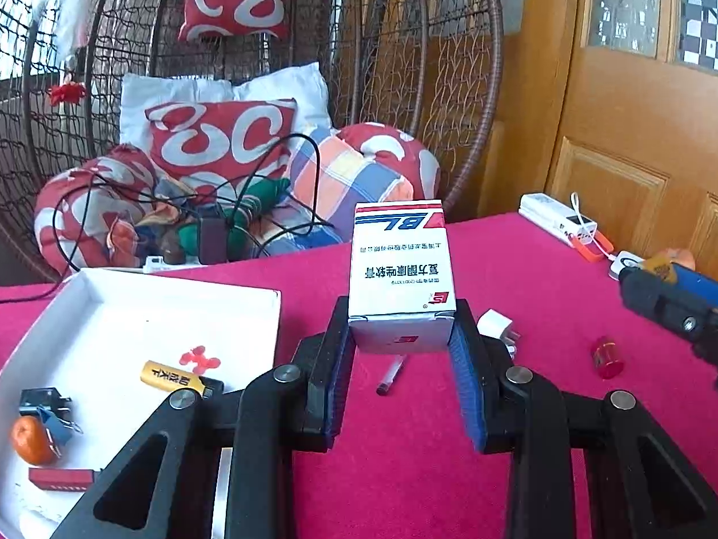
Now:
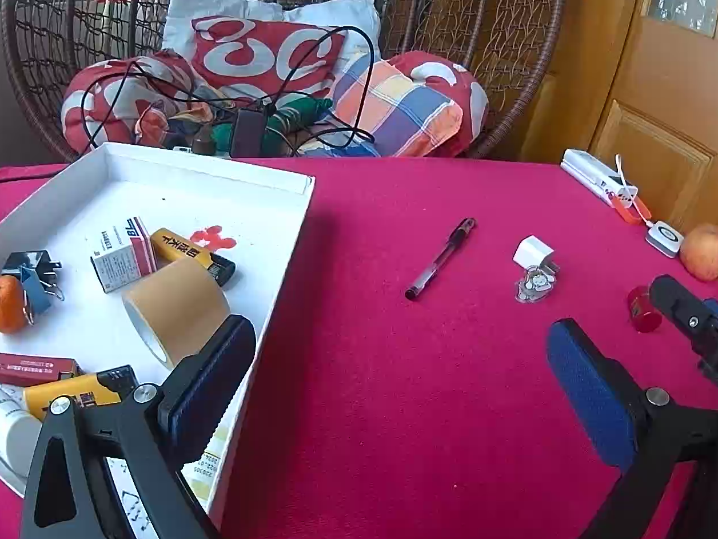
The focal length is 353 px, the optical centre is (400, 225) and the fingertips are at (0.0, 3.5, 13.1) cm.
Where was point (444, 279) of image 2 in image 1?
[411, 368]
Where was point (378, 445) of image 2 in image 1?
[368, 526]
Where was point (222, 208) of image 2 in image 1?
[202, 324]
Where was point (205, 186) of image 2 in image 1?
[184, 303]
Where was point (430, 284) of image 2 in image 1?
[398, 377]
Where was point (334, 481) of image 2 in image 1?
out of view
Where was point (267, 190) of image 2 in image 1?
[240, 306]
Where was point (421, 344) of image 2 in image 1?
[394, 435]
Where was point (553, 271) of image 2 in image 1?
[513, 341]
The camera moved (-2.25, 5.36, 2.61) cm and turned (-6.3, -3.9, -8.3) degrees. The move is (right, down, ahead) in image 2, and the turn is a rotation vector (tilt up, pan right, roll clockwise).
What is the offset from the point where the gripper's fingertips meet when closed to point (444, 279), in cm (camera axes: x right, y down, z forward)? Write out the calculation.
Match in image 1: (411, 368)
Lens distortion: too large to triangulate
Depth ≈ 28.6 cm
Right of the camera = (x - centre x) * depth / focal length = (444 - 400) * 28.6 / 353 = 3.6 cm
Down from the camera = (y - centre y) * depth / focal length = (279 - 225) * 28.6 / 353 = 4.4 cm
Offset = (right, down, depth) - fingertips = (3.6, 4.4, 28.6) - (0.0, 3.5, 13.1) = (3.6, 0.9, 15.5) cm
Is that point where the fingertips would close? no
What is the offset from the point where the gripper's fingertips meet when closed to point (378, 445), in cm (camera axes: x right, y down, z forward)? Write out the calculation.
Match in image 1: (368, 526)
Lens distortion: too large to triangulate
Depth ≈ 15.9 cm
Right of the camera ≈ -1.2 cm
Down from the camera ≈ 11.6 cm
Offset = (right, down, depth) - fingertips = (-1.2, 11.6, 15.9) - (0.0, 3.5, 13.1) = (-1.2, 8.1, 2.8) cm
Is that point where the fingertips would close? no
